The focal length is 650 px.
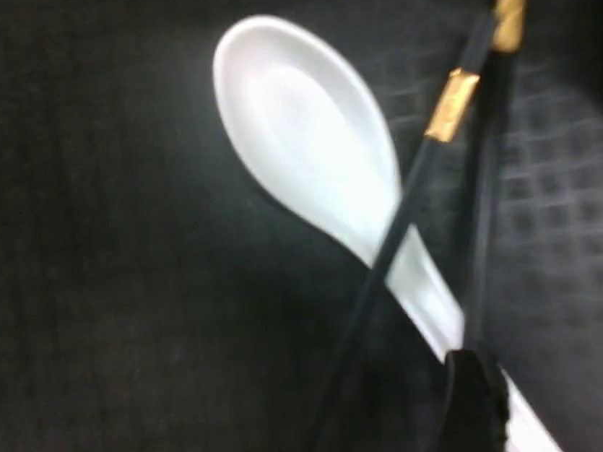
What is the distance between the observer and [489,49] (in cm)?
21.0

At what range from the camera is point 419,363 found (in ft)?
0.699

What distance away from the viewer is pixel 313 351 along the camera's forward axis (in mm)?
218

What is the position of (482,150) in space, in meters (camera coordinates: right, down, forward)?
(0.060, -0.025, 0.212)

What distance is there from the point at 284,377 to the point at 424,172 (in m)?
0.082

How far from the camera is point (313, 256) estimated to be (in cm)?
21.8

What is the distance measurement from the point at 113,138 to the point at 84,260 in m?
0.041

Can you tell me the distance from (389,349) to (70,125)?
128mm

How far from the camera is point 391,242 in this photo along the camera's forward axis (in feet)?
0.692

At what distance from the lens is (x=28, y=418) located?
228 millimetres

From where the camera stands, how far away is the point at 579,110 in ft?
0.690

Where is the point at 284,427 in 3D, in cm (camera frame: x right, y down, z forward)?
(-0.6, 6.7, 21.9)

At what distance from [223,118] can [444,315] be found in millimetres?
96

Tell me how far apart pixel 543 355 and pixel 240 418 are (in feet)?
0.336

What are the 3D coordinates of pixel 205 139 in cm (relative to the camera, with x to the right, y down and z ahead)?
(-3.1, -2.9, 22.2)

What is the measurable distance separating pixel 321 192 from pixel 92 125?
0.258ft

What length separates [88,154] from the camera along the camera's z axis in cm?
22.5

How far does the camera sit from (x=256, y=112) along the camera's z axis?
21.6 cm
